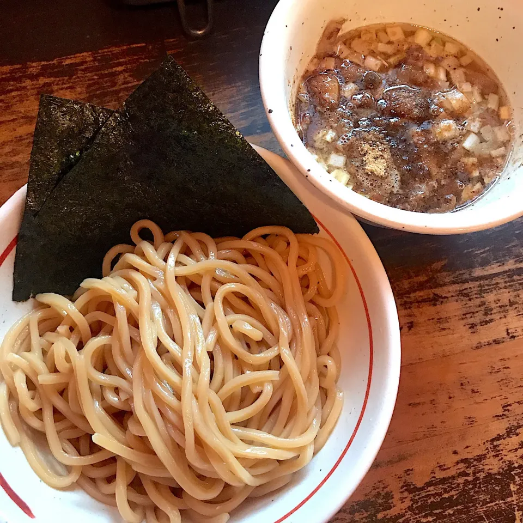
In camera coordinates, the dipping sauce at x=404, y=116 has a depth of 16 in.
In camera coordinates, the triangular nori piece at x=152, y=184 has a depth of 15 in.
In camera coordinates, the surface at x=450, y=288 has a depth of 17 in.
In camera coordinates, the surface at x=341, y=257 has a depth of 15 in.
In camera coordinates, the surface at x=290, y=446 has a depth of 14 in.
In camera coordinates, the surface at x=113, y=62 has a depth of 18 in.
